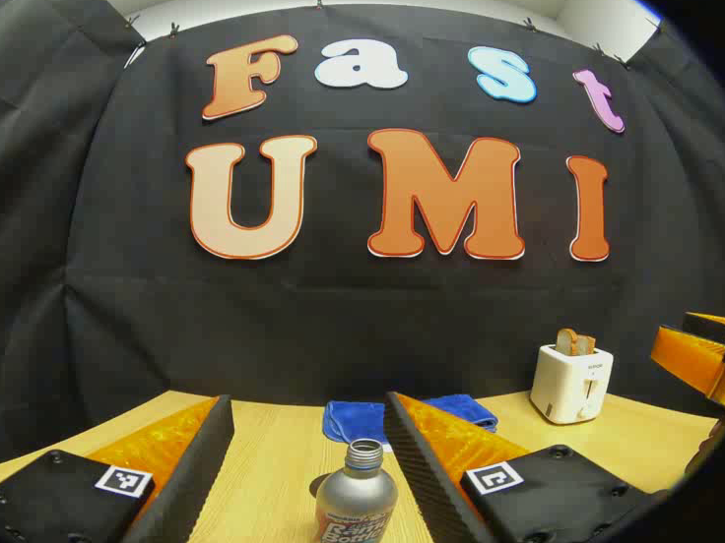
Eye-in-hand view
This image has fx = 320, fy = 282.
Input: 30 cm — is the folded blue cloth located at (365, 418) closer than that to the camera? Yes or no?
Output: No
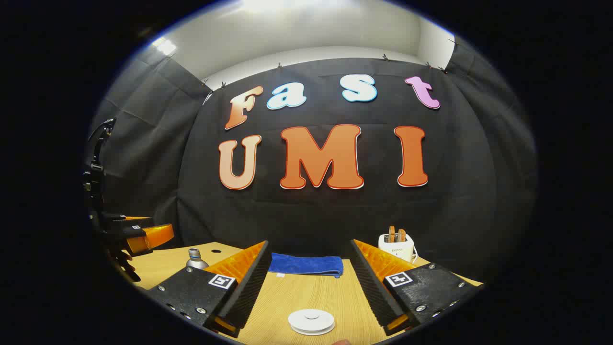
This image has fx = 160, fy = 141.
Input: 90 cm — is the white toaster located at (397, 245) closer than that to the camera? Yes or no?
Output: Yes
